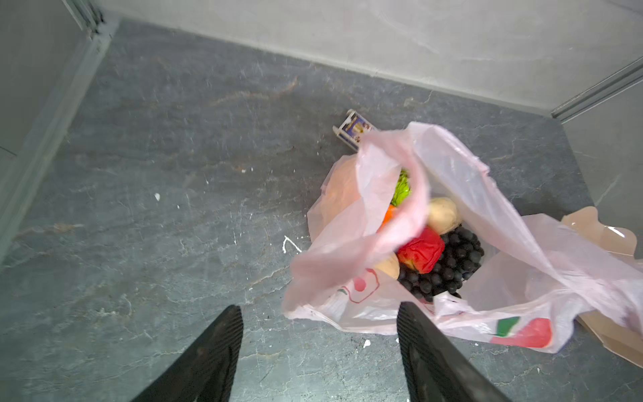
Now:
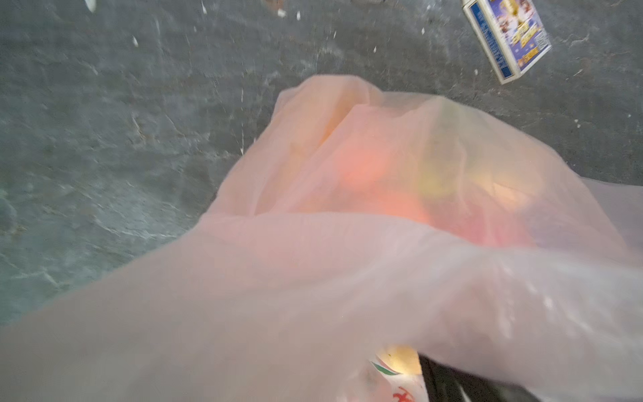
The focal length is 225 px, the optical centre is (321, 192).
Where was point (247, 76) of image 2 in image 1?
[232, 205]
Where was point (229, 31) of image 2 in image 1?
[220, 187]
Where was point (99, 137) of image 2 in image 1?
[166, 255]
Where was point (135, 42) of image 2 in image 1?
[178, 207]
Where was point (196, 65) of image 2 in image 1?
[207, 208]
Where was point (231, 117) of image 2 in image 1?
[227, 226]
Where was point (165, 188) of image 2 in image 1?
[200, 271]
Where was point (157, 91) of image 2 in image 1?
[190, 226]
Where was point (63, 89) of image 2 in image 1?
[148, 238]
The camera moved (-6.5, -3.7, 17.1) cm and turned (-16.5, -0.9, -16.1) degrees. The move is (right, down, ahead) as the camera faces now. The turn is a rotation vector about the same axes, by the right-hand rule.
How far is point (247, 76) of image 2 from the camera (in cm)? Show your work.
In image 1: (232, 205)
Lens distortion: small, but non-square pixels can throw off triangulation
Depth ≈ 18.0 cm
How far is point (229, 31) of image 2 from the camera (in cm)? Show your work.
In image 1: (220, 187)
Lens distortion: small, but non-square pixels can throw off triangulation
Depth ≈ 17.6 cm
